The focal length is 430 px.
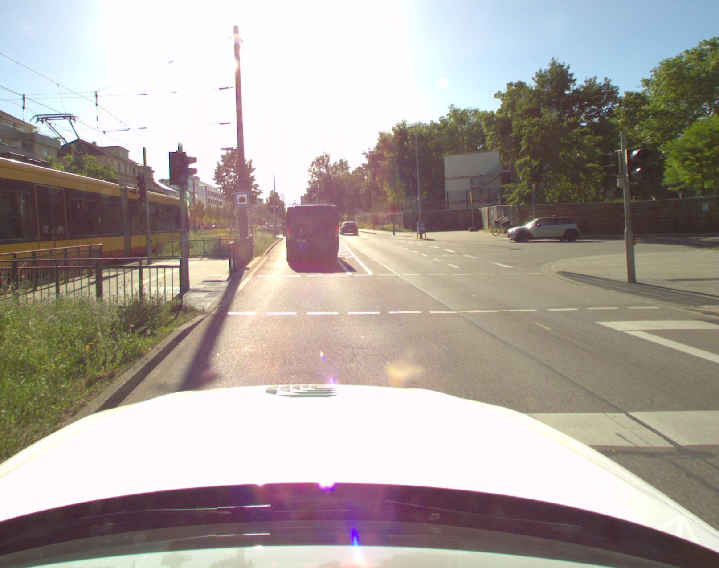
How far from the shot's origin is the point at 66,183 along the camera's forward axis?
39.4 ft

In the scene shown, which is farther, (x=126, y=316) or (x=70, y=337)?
(x=126, y=316)

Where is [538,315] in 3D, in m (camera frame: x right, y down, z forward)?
(2.77, 0.45, 7.51)

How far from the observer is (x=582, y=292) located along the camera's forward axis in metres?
9.92

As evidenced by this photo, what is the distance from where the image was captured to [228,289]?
382 inches

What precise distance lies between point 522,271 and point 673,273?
11.1 ft

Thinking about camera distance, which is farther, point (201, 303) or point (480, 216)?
point (480, 216)

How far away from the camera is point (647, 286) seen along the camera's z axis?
1041 centimetres

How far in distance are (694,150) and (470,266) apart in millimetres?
25459

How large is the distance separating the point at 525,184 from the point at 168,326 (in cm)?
3295

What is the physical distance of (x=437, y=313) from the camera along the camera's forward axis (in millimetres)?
7627

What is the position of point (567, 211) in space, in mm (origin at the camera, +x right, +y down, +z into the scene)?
(14506, -5238, 32922)

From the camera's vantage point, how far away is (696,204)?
30.7 metres

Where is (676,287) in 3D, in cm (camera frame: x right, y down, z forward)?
(651, -1, 1026)

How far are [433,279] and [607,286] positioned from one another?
12.1 ft

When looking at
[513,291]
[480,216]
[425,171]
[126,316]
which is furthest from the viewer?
[425,171]

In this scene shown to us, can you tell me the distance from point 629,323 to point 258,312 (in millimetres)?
5602

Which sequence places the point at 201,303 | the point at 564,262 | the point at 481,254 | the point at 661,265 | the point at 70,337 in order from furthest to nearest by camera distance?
the point at 481,254 > the point at 564,262 > the point at 661,265 > the point at 201,303 > the point at 70,337

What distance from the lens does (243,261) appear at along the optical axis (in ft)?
49.4

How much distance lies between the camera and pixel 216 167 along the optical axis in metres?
26.4

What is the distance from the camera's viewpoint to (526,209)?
33.8 m

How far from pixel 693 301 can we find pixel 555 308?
2.56 metres

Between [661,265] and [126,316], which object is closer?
[126,316]
